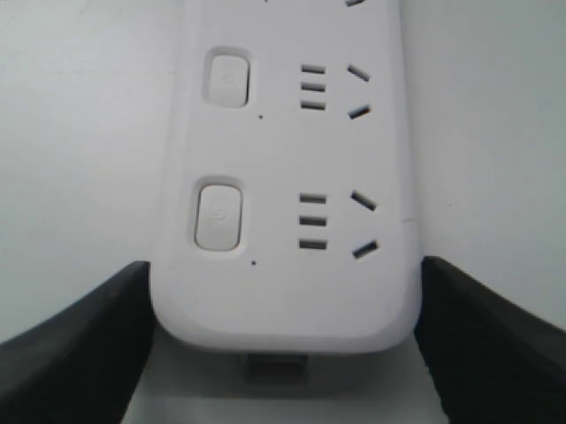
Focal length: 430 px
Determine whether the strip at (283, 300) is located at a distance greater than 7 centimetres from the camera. Yes.
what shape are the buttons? rounded rectangles
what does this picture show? a white power strip on a pale surface, seen from above with dark gripper fingers at the lower edges.
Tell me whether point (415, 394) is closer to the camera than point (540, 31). Yes.
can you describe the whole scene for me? a white power strip with rounded corners runs up the middle of the view, with slotted outlets on the right and buttons on the left. it's on a plain, light grey surface, and its far end is cut off by the top of the photo. two dark, blurry gripper fingers come in from the bottom corners.
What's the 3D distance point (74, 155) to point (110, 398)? 8.0 centimetres.
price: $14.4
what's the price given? the price given is $14.4.
